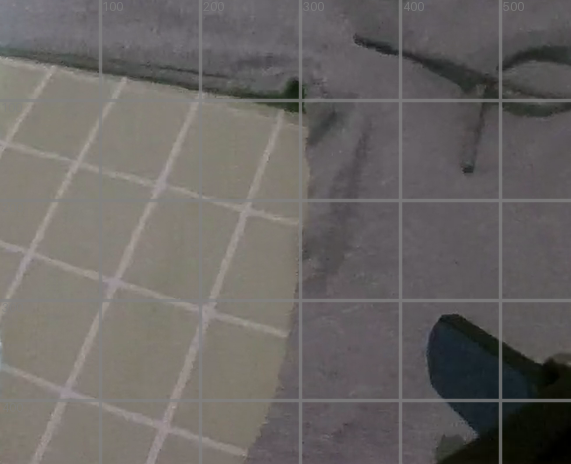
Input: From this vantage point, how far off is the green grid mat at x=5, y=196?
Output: Roughly 10.1 inches.
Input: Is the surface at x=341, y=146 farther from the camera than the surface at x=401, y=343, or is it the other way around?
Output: The surface at x=341, y=146.
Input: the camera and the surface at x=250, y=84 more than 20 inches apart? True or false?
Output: False.
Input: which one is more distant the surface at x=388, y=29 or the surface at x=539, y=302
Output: The surface at x=388, y=29.
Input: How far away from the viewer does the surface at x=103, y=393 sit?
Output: Roughly 8.6 inches.
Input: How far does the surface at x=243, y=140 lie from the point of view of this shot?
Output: Roughly 10.9 inches.
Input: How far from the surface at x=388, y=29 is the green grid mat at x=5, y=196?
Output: Roughly 7.7 inches.
